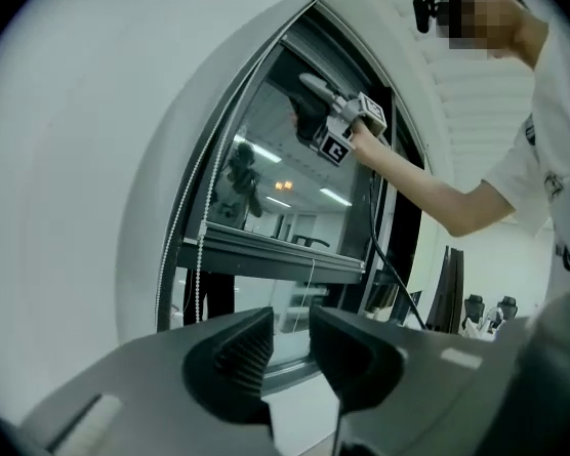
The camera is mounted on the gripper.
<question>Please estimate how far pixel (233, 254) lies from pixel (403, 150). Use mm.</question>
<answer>approx. 1728 mm</answer>
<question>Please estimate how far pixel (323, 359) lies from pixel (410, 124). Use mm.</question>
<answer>approx. 1614 mm</answer>
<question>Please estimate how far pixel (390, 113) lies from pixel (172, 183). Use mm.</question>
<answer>approx. 1196 mm</answer>
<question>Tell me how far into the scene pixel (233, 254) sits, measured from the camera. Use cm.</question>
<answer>approx. 37.2 cm</answer>
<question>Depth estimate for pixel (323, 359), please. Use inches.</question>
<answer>approx. 3.0 in</answer>
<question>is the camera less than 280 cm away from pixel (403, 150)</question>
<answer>yes</answer>
